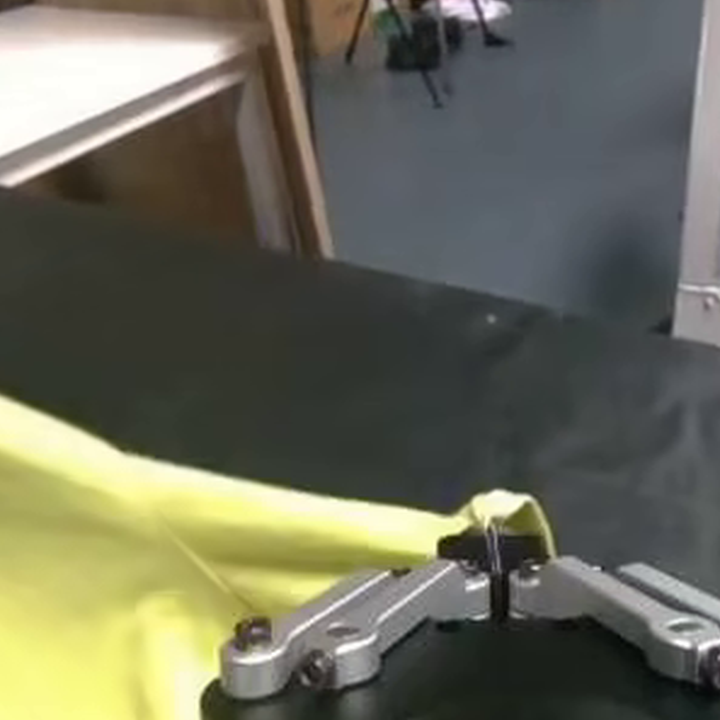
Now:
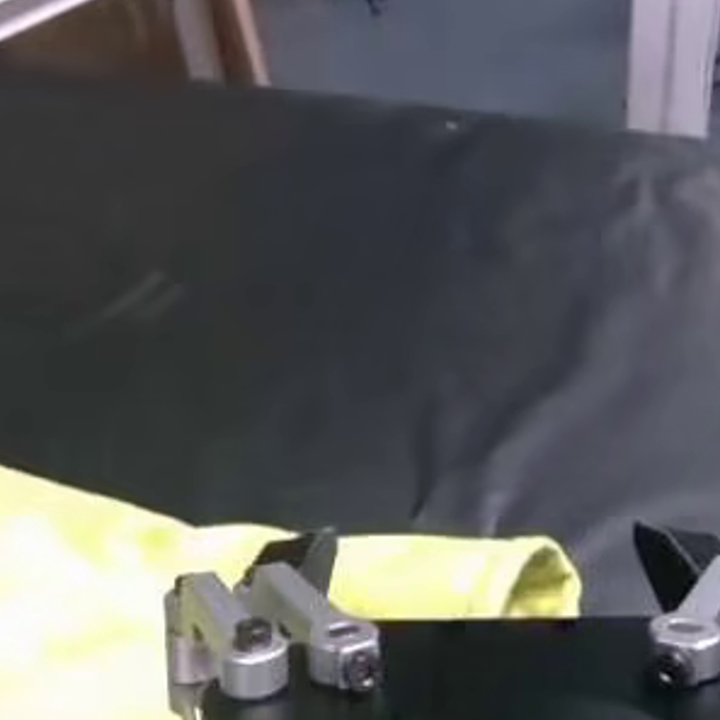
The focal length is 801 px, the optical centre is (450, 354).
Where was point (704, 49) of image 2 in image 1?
out of view
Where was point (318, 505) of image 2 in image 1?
out of view
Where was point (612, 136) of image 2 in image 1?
[658, 344]
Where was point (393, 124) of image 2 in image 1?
[436, 313]
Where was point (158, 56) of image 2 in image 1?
[222, 166]
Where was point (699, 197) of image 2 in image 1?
out of view
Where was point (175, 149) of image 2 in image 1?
[213, 326]
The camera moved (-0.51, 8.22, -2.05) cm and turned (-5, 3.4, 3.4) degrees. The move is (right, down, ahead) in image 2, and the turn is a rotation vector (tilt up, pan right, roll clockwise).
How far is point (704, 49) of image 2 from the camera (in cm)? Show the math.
Match in image 1: out of view, so can't triangulate
Estimated depth: about 105.6 cm
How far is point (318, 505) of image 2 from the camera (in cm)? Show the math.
Match in image 1: out of view, so can't triangulate
Estimated depth: about 29.5 cm
